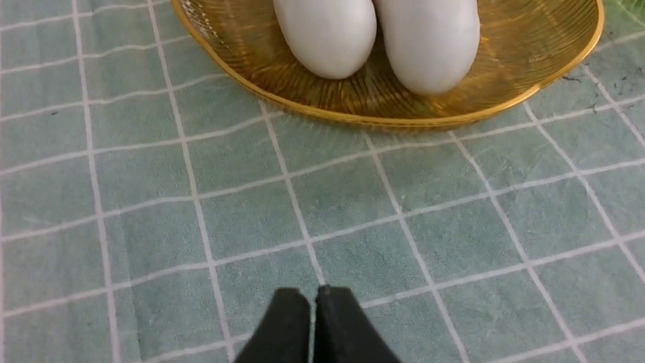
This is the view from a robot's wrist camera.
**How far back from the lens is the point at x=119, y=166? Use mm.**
325 mm

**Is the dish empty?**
No, it has things in it

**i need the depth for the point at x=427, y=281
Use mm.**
294 mm

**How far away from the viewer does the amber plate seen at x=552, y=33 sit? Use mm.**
377 mm

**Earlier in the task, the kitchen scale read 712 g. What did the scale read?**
712 g

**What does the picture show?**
A shiny amber dish holding two smooth, whitish rounded objects sits on a grey-green surface with a pale grid pattern, with dark gripper tips at the bottom edge.

